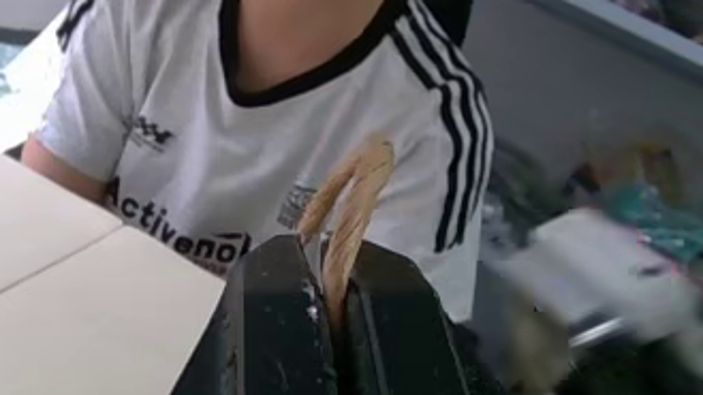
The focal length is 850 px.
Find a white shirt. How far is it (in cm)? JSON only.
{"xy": [214, 167], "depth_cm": 81.2}
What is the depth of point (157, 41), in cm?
80.8
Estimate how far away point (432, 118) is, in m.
0.738
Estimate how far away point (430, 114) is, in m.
0.738
